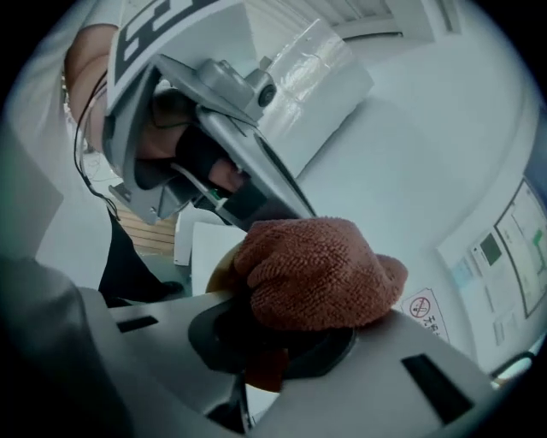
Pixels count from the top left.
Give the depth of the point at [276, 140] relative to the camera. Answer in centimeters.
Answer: approx. 48.4cm
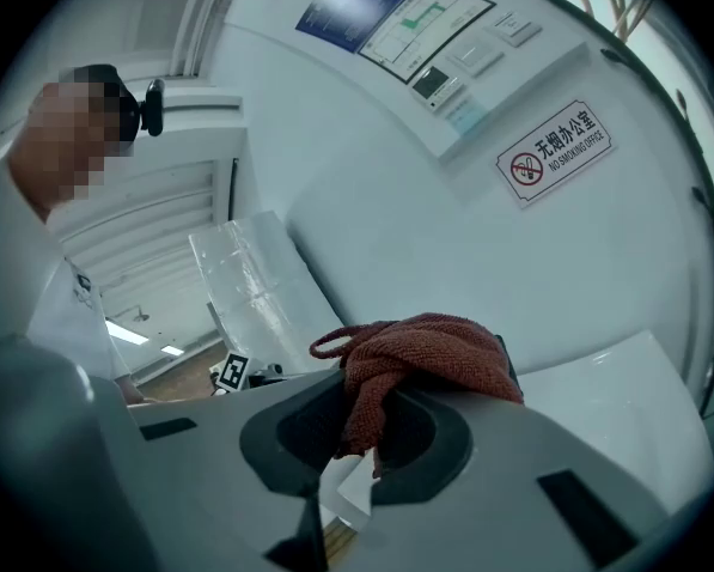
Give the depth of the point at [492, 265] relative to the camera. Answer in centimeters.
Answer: approx. 34.9cm
